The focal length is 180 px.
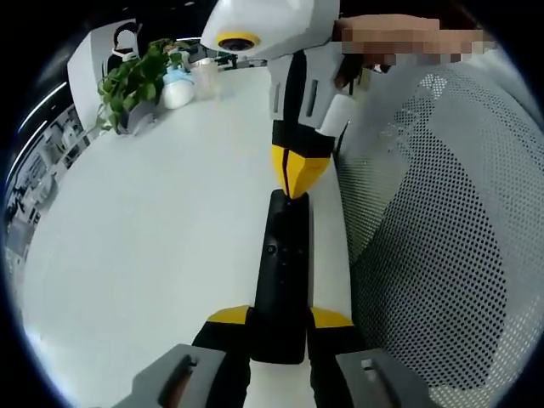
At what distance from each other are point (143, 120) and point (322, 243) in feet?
1.803

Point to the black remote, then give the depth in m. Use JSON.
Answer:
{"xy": [283, 271], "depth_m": 0.137}

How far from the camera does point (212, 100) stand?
423mm

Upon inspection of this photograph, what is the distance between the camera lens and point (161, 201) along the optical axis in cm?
19.1

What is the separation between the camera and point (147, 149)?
0.915ft

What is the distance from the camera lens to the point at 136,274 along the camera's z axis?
13.5 cm

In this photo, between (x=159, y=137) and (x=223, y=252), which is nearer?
(x=223, y=252)

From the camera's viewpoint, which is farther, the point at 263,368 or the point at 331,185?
the point at 331,185

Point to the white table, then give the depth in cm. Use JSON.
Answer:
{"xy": [153, 221], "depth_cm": 17.5}

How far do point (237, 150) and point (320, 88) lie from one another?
0.184 meters

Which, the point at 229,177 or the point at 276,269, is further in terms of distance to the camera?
the point at 229,177

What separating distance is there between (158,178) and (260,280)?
215 mm

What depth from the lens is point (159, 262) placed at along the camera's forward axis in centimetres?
14.6

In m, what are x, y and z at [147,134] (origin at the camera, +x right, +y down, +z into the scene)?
(-0.341, -0.210, 0.327)

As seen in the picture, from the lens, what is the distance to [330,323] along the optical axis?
82mm

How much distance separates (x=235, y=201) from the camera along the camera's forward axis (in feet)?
0.624

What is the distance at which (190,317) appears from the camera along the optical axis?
0.119 metres

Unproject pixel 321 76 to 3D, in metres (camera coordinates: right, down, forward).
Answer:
(0.025, -0.088, 0.085)
